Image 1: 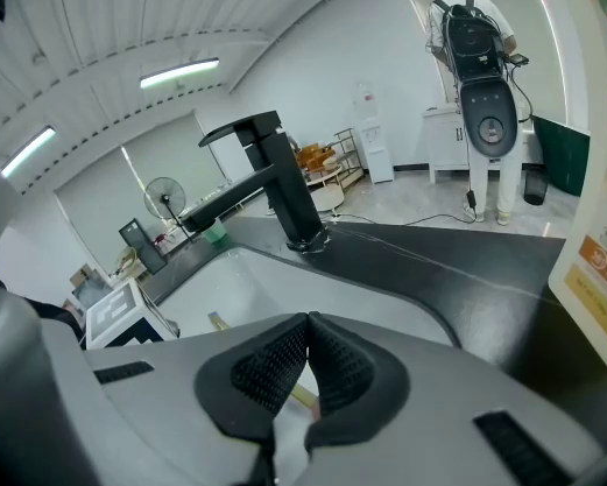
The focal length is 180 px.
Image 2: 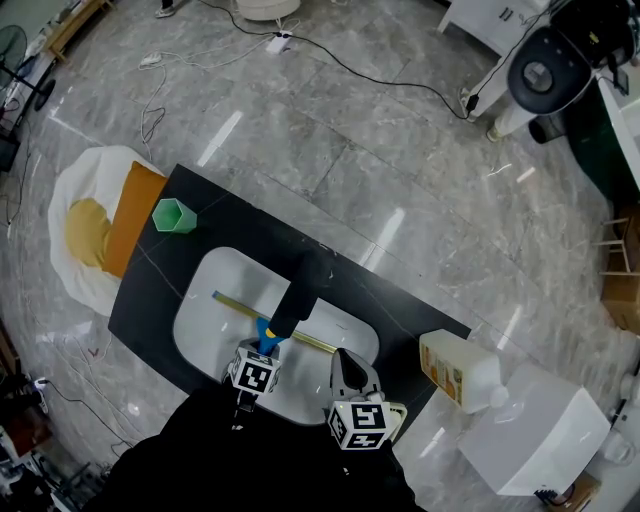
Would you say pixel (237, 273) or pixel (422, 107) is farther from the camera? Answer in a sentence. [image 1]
Pixel (422, 107) is more distant.
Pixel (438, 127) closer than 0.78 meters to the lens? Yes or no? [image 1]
No
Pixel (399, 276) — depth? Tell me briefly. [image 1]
Depth: 0.17 meters.
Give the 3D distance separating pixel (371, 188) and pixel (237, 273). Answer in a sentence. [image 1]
It comes to 2.31 meters.
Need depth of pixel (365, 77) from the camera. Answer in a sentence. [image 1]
Pixel (365, 77) sits about 1.78 meters away.
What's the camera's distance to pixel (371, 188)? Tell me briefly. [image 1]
2.26 meters, roughly.
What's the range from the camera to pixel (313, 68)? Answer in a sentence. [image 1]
Its depth is about 2.07 meters.
